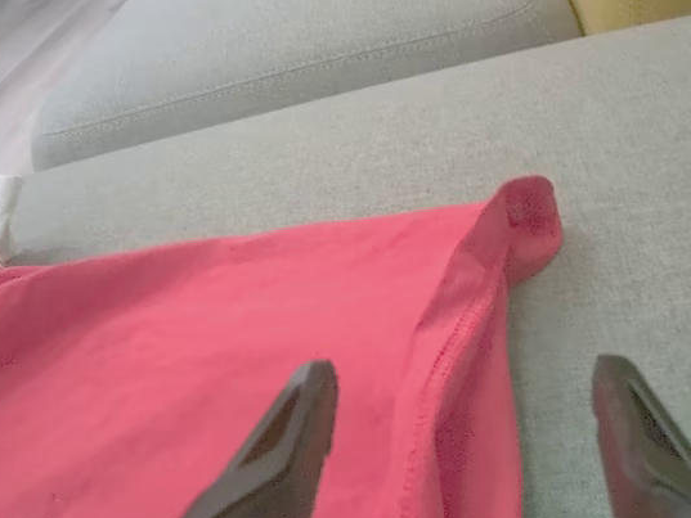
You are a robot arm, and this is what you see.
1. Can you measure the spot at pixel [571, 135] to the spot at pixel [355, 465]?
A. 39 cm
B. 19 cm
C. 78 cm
B. 19 cm
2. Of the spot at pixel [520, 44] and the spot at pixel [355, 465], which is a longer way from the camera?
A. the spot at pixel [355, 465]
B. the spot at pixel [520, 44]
B. the spot at pixel [520, 44]
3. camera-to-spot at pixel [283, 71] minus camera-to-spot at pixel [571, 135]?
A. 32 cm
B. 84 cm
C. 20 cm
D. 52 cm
A. 32 cm
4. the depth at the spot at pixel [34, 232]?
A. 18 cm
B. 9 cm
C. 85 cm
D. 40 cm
D. 40 cm
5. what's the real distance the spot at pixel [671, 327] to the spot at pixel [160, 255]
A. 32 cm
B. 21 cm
B. 21 cm
